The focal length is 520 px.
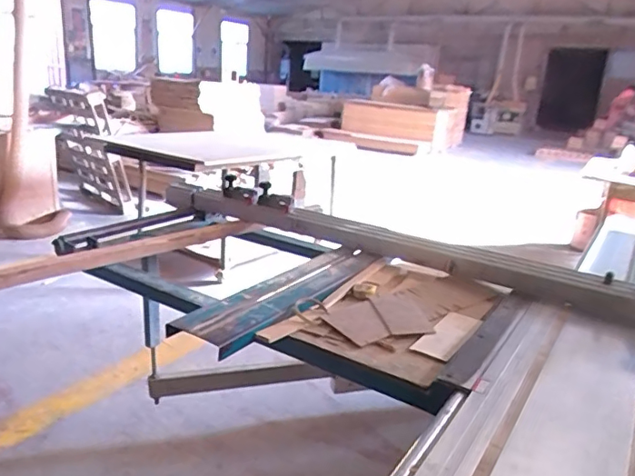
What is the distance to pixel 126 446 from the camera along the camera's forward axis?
1913mm

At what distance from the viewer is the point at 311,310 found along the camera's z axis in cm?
116.4

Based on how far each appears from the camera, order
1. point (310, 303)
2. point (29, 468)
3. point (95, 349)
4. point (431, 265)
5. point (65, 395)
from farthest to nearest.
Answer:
point (95, 349), point (65, 395), point (29, 468), point (431, 265), point (310, 303)

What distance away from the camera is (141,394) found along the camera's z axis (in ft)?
6.951

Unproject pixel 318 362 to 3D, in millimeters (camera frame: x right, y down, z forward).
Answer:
(2, 259, 1081)

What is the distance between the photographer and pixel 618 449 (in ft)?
2.508

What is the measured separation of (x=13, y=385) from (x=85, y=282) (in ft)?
2.264

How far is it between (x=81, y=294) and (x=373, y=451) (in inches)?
66.06

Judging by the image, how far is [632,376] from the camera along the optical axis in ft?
3.302

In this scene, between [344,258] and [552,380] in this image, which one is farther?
[344,258]

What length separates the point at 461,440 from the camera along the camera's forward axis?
2.479 ft

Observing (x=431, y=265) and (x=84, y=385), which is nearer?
(x=431, y=265)

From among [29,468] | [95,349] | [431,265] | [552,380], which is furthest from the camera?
[95,349]

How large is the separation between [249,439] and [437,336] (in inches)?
45.88

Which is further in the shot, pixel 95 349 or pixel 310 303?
pixel 95 349

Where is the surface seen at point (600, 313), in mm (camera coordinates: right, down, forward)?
(662, 177, 1216)

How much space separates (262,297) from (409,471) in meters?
0.596

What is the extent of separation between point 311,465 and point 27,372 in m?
1.315

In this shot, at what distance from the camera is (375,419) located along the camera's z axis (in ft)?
6.842

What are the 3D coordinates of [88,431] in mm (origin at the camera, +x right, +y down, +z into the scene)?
(-840, 712, 1912)

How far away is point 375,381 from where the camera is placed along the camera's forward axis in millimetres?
1001

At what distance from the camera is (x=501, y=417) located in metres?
0.822

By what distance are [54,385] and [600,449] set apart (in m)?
2.102
